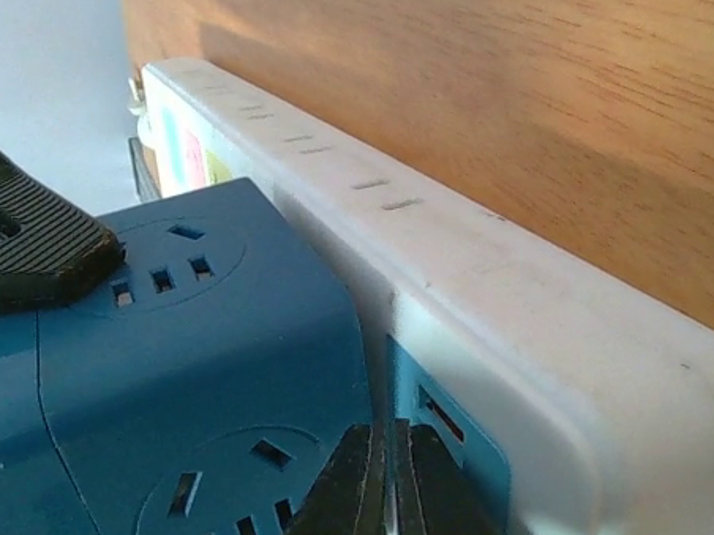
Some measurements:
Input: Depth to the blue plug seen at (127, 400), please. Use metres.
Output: Its depth is about 0.083 metres.
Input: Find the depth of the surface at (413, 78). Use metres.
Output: Depth: 0.135 metres.
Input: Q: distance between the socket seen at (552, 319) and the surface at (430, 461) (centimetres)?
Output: Estimated: 2.4 centimetres.
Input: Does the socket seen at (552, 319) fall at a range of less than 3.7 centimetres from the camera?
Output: No.
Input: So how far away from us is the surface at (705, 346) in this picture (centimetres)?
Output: 7.6 centimetres, roughly.
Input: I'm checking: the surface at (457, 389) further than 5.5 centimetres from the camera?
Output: Yes.
